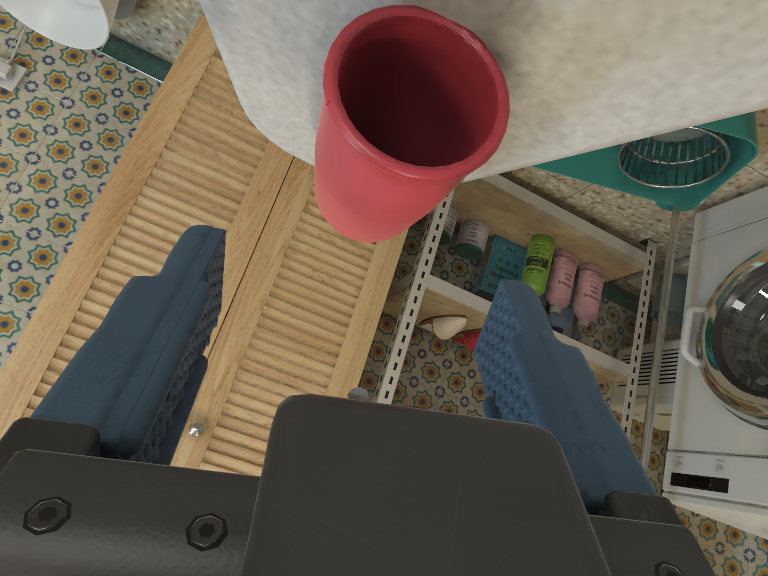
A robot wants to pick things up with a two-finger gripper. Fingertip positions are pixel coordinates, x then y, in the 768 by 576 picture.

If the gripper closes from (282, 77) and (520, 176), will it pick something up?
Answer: Yes

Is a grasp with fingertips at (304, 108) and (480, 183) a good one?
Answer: Yes

